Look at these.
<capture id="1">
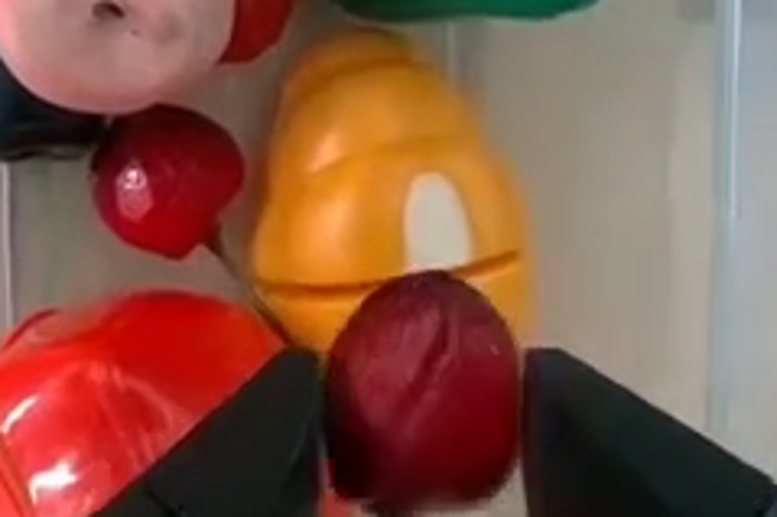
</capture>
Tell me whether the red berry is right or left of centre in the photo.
Left
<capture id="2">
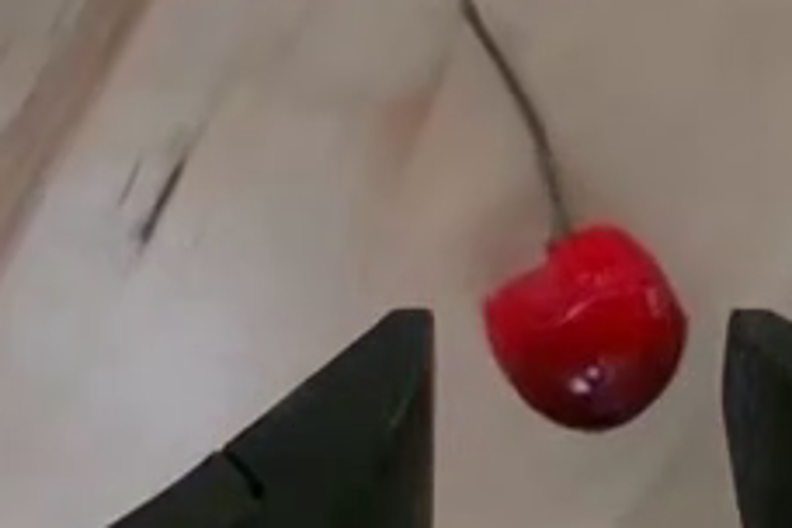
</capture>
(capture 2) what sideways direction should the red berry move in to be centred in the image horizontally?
Left
